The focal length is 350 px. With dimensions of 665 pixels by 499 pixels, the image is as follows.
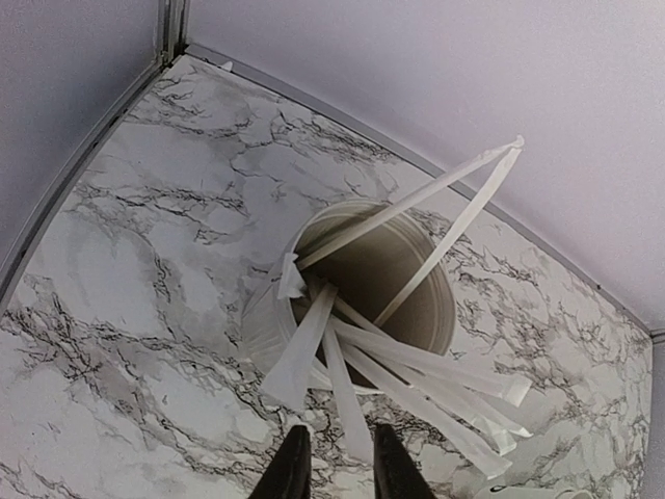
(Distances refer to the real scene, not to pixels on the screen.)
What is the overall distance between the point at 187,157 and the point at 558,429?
595 millimetres

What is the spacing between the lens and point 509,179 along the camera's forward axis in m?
0.449

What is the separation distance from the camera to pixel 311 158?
0.380 m

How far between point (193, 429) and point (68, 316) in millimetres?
146

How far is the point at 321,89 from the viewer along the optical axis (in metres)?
0.420

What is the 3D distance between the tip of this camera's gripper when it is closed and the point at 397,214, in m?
0.133

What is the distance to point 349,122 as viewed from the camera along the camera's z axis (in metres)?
0.423

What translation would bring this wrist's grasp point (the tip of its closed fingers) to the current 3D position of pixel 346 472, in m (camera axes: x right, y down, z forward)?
(0.006, 0.148, 0.192)

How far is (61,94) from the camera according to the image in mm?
247

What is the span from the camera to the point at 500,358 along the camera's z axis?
39.5 centimetres

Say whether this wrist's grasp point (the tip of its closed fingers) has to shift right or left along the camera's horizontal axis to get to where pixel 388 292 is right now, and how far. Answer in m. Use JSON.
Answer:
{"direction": "right", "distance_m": 0.033}

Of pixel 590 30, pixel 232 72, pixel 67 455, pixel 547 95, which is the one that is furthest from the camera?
pixel 232 72

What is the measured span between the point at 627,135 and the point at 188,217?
0.502m

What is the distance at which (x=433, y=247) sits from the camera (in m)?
0.205

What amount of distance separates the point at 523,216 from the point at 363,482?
43.7 cm

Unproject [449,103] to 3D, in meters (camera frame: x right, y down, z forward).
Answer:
(0.132, -0.183, 0.380)

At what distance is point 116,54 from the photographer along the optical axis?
301 millimetres

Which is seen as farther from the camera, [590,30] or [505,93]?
[505,93]

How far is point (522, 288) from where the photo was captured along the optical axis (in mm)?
450

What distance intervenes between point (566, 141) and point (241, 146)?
15.29 inches

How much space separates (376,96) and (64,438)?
1.602 ft

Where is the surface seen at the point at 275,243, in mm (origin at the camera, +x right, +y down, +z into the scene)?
(-60, -12, 332)

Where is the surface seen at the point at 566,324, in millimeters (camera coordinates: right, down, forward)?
(362, 109, 471)

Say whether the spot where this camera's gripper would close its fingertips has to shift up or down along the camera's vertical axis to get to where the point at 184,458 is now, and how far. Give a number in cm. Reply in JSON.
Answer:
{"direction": "down", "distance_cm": 11.5}

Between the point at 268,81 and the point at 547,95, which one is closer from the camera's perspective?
the point at 547,95

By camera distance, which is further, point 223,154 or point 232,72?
point 232,72

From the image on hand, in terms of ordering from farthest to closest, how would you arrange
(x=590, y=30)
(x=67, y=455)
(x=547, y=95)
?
(x=547, y=95) → (x=590, y=30) → (x=67, y=455)
